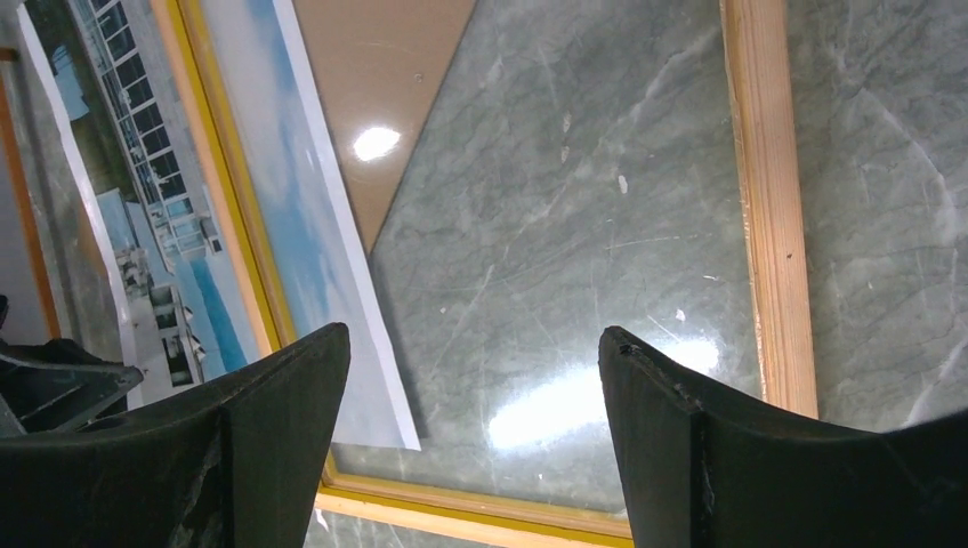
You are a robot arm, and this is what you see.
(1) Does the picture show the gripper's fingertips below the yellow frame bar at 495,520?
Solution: no
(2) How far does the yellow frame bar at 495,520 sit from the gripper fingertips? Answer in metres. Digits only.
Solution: 0.208
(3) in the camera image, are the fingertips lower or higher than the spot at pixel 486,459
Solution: higher
